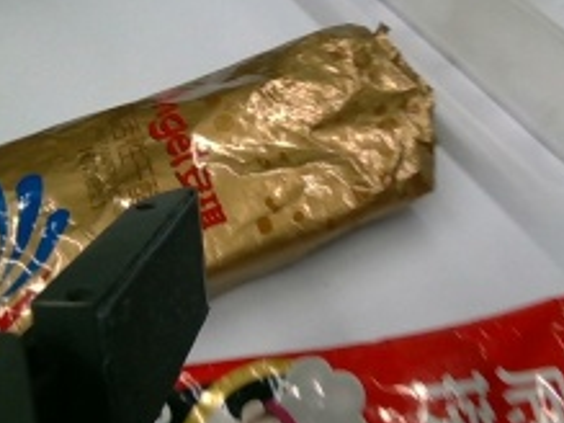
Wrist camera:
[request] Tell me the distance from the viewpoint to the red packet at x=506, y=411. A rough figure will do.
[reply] That's 121 mm.
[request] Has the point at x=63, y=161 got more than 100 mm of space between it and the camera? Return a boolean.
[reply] True
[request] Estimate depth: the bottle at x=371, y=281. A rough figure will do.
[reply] I'd need a view that shows the bottle, and this one doesn't.
